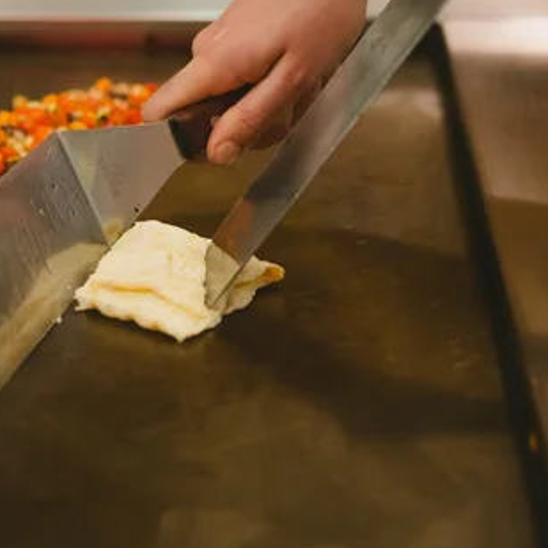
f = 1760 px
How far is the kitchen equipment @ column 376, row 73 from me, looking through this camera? roughly 913mm
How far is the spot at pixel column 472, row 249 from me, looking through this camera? roughly 1054mm
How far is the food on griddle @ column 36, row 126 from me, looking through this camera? roughly 1223mm
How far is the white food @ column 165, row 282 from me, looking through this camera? roughly 983mm
